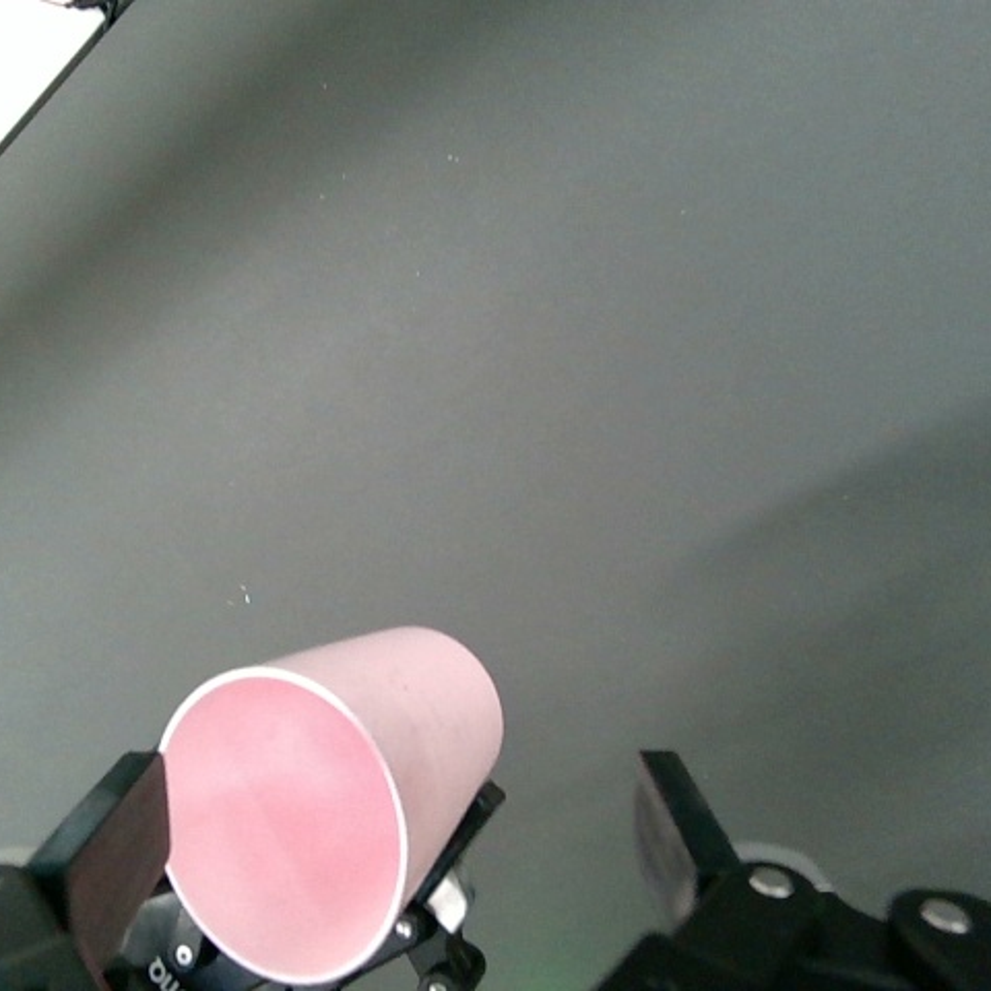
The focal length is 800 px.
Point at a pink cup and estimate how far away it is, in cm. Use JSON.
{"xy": [331, 764], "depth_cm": 22.4}
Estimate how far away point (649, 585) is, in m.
0.584
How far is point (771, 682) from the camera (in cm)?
57.3
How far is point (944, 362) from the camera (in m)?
0.491
